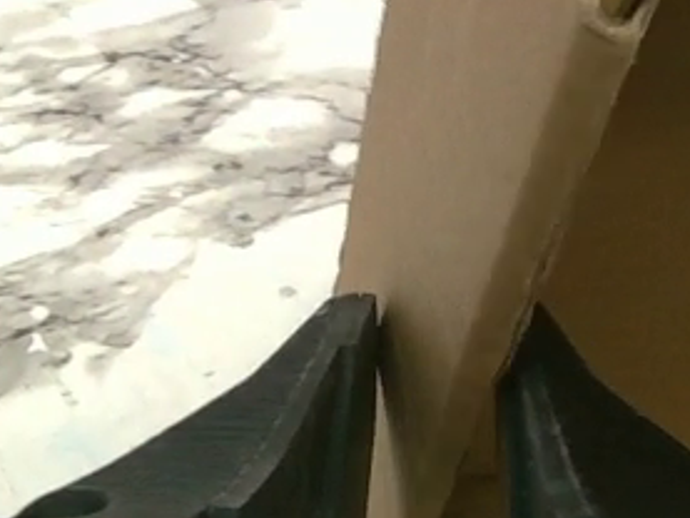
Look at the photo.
Quick one: depth of point [579, 41]? Roughly 8.5 cm.
What's the camera depth reading for point [539, 424]? Roughly 9.6 cm.
What depth would a depth sensor at the camera report for point [178, 31]? Roughly 34.4 cm.
